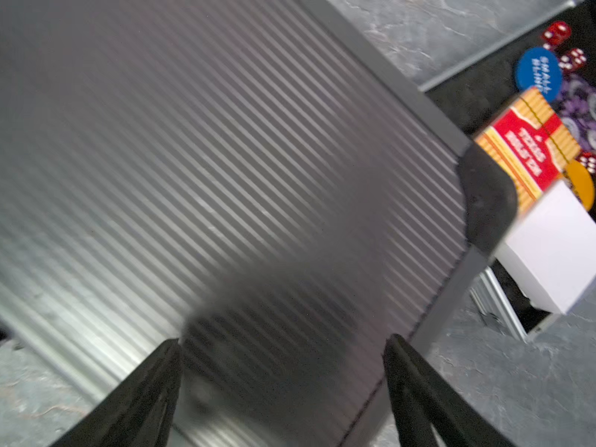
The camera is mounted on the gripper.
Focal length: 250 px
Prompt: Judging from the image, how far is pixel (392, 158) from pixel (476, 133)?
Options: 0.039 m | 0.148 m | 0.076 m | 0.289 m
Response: 0.148 m

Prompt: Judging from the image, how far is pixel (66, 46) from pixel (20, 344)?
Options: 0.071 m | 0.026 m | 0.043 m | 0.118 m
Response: 0.118 m

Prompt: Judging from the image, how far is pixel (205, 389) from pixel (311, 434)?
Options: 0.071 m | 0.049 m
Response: 0.049 m

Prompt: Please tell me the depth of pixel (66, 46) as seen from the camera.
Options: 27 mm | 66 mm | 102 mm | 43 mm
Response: 102 mm

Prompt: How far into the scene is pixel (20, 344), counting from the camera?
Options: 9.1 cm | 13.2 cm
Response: 9.1 cm

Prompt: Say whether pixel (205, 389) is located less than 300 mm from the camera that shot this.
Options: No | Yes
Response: Yes

